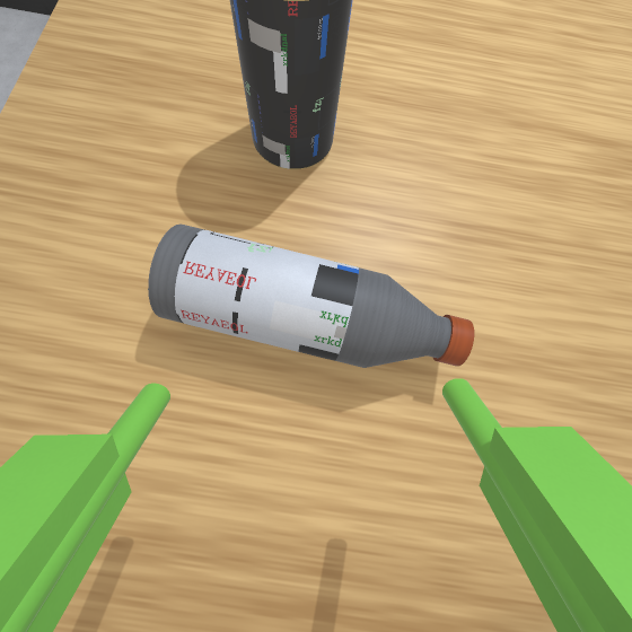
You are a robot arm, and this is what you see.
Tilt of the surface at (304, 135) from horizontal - 90 deg
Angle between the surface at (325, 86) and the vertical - 0 deg
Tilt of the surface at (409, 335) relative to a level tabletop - 35 deg
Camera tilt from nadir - 15 deg
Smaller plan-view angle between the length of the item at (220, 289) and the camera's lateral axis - 13 deg
